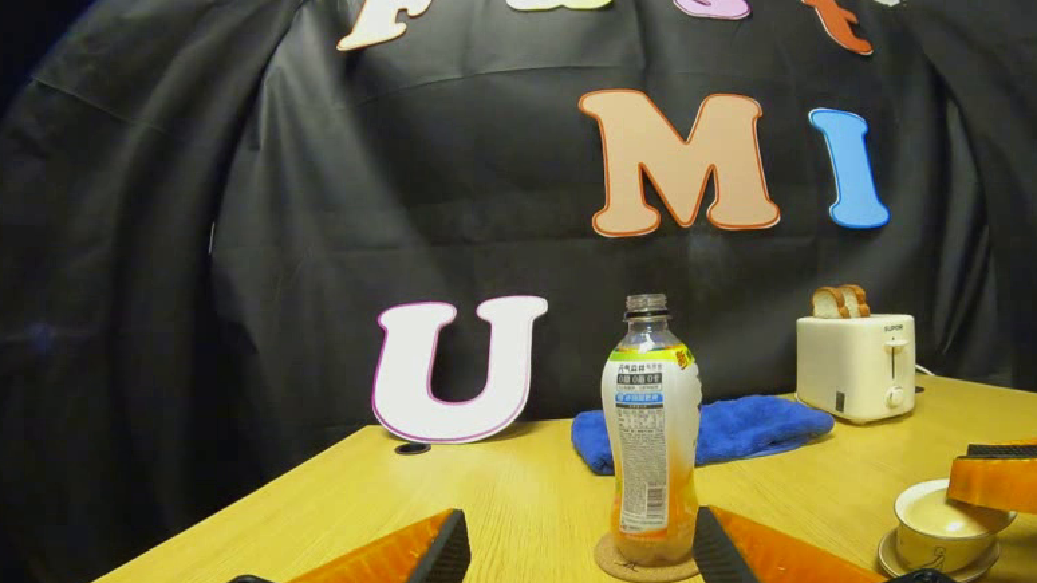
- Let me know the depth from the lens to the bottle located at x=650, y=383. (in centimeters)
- 21.4 centimeters
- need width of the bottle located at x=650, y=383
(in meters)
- 0.049 meters
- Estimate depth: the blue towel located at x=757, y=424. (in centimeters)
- 45.1 centimeters
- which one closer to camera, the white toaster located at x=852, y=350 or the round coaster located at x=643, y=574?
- the round coaster
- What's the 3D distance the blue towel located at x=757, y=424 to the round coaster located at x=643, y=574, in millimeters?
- 281 millimeters
